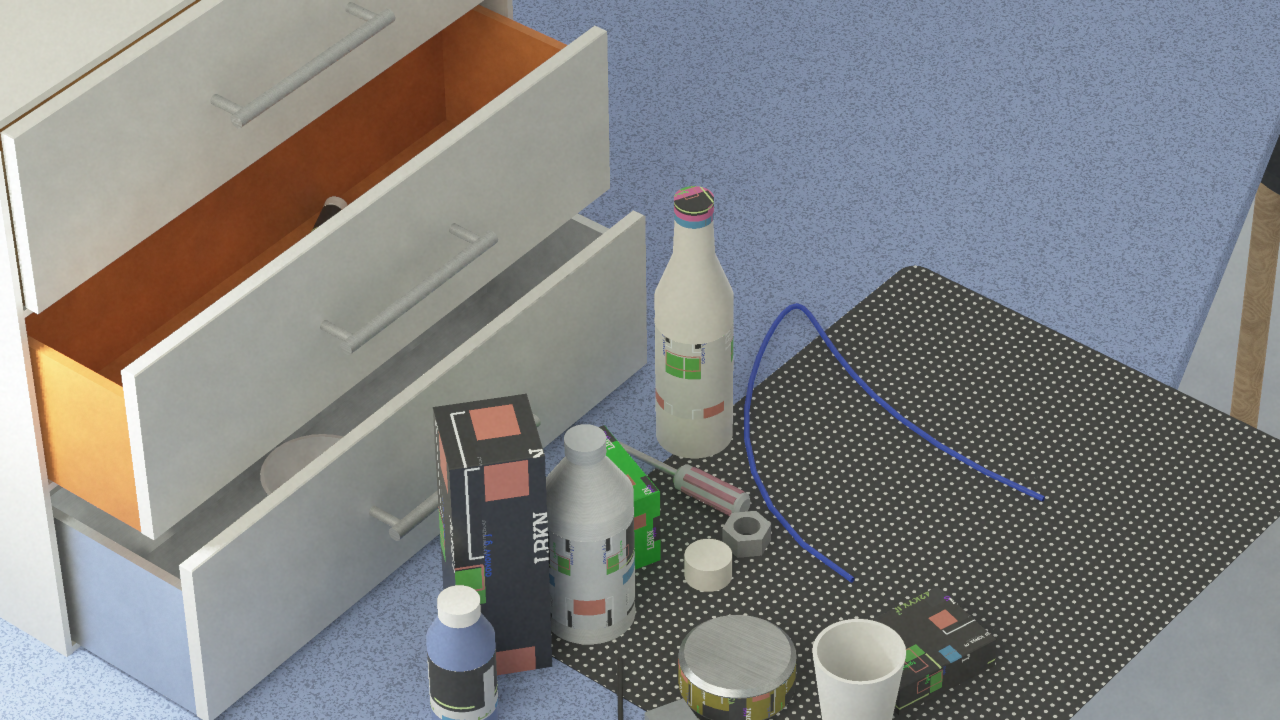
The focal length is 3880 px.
the bottle at 694,336 width across	0.06 m
range to the box at 937,647	2.80 m
